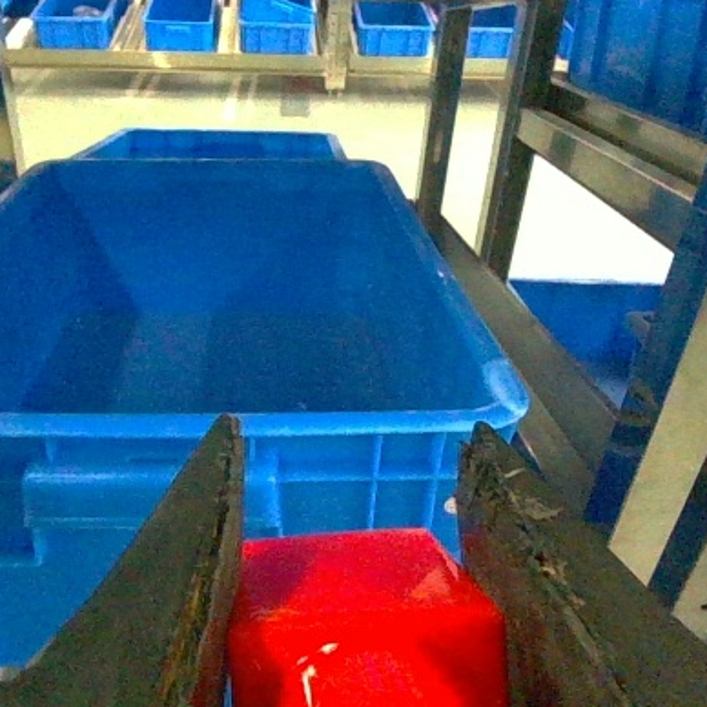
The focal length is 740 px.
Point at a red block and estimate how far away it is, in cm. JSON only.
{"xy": [365, 622], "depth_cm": 8.0}
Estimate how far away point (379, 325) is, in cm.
62.2
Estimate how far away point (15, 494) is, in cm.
31.0
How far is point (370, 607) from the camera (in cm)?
8.1
